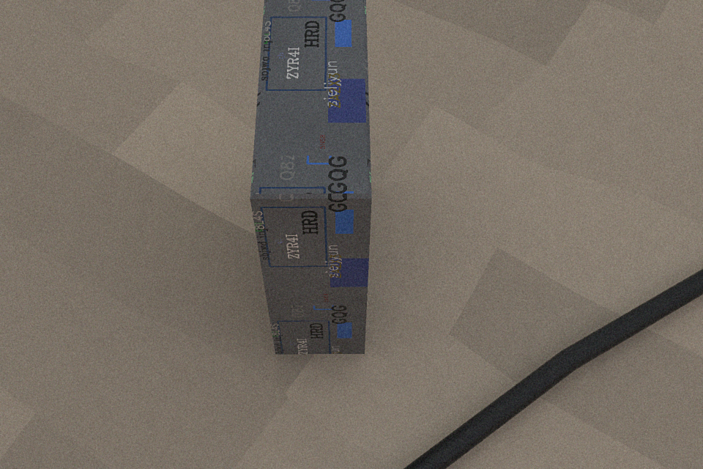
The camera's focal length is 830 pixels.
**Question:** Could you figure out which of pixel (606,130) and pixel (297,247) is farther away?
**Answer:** Pixel (606,130).

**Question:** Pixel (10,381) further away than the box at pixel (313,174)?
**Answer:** Yes.

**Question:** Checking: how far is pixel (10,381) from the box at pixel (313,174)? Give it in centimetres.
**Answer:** ~12 centimeters.

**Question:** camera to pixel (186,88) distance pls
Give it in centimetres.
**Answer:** ~31 centimeters.

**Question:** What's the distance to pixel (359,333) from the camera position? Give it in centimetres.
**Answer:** ~24 centimeters.

